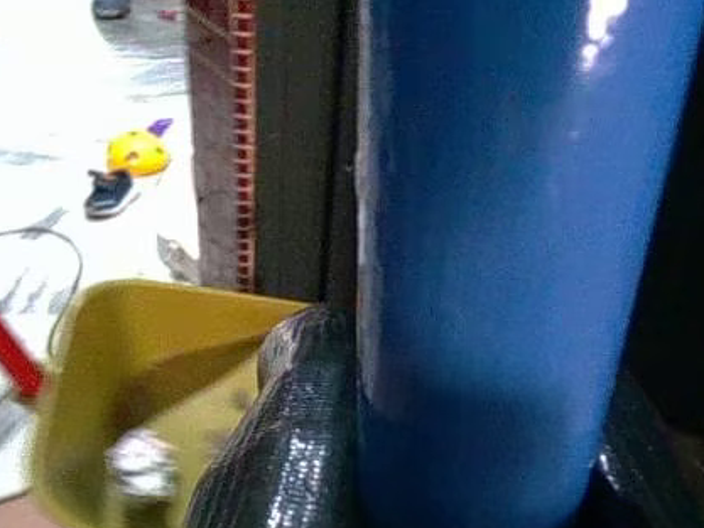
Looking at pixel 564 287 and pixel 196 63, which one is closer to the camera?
pixel 564 287

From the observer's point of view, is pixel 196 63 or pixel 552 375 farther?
pixel 196 63

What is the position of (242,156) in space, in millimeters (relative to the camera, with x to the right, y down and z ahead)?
(-141, -139, 901)

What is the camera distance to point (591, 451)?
0.190 ft

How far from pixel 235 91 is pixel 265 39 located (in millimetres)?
75

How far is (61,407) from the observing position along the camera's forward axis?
1.593ft

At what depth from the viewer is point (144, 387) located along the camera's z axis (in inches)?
24.00

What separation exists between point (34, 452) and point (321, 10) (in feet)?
1.97

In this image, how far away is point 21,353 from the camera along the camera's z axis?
1.567 ft

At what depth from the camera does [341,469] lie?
60mm

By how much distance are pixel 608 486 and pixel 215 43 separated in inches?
35.48

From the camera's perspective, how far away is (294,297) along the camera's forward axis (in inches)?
41.58

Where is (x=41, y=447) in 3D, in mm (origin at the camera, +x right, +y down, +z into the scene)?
(-202, 120, 449)

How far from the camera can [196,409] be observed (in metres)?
0.60

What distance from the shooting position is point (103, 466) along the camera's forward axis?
53.8 centimetres

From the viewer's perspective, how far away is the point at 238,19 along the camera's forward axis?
80.8cm

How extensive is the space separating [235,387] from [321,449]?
1.907 ft

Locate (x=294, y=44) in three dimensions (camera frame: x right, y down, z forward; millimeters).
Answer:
(-68, -264, 843)

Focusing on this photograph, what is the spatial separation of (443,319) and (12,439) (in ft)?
3.63

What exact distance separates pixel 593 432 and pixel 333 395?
24mm

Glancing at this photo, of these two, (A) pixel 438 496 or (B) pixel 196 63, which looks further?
(B) pixel 196 63
